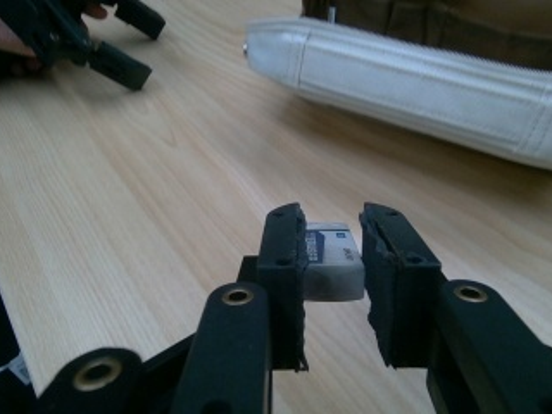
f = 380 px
Which has the larger depth value, point (61, 202) or point (497, 214)? Of point (61, 202) and point (497, 214), the camera is farther from point (61, 202).
Depth to point (112, 150), please. From where the picture was taken, point (112, 150) is about 10.6 inches away.
how far is it point (497, 214) to point (111, 118) The straight-line distance between point (497, 214) and point (111, 118) is 10.9 inches.
Does point (357, 266) or point (451, 106) sit farther from the camera? From the camera's viewpoint, the farther of point (357, 266) and point (451, 106) is point (451, 106).
Tell which is farther away: point (111, 118) or point (116, 206). Measured from the camera, the farther of point (111, 118) and point (116, 206) is point (111, 118).
If you stretched a string from point (116, 206) straight to point (451, 106), how long would it be? The actual distance between point (116, 206) and point (451, 106) is close to 7.8 inches.
